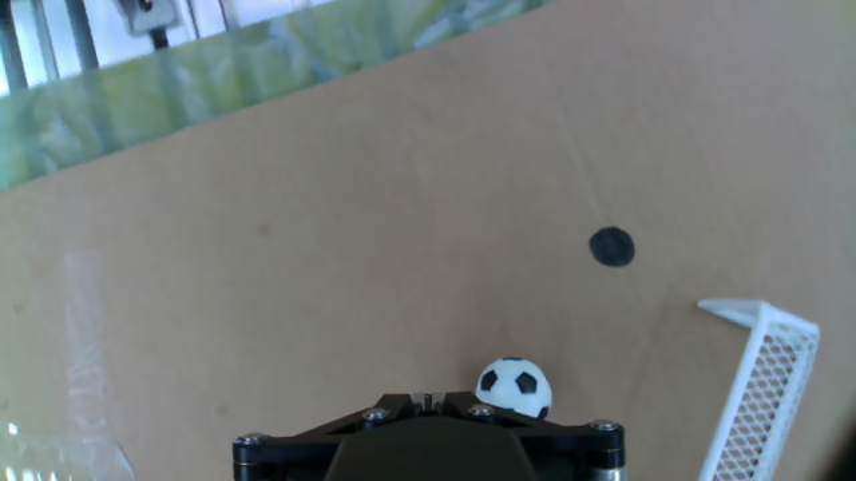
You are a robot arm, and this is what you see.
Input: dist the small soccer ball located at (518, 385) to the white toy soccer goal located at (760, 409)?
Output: 13.0 centimeters
